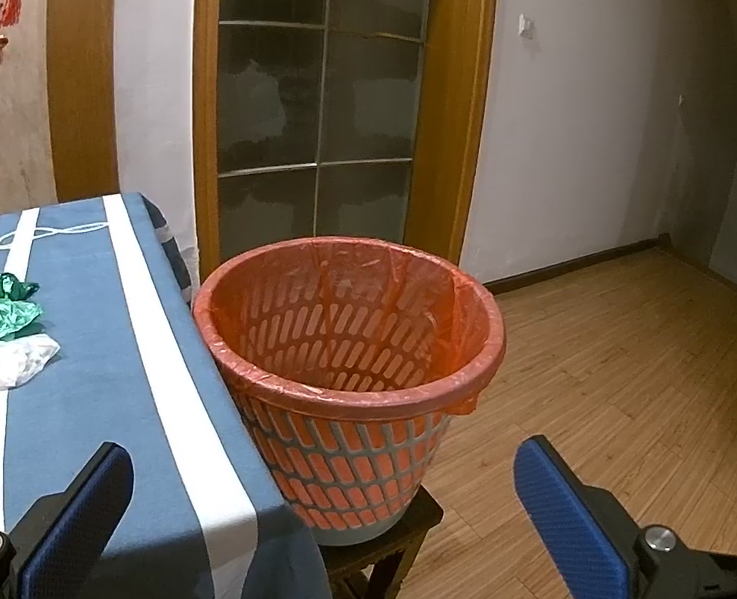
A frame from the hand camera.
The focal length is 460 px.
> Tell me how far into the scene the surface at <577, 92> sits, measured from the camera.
It's roughly 1879 mm from the lens.
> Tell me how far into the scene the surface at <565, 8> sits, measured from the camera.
It's roughly 1602 mm from the lens.
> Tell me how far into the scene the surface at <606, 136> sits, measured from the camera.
It's roughly 2181 mm from the lens.
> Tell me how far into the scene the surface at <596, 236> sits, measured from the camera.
It's roughly 2552 mm from the lens.
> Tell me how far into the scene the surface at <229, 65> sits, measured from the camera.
It's roughly 1287 mm from the lens.
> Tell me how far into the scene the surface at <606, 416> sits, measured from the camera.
It's roughly 1437 mm from the lens.
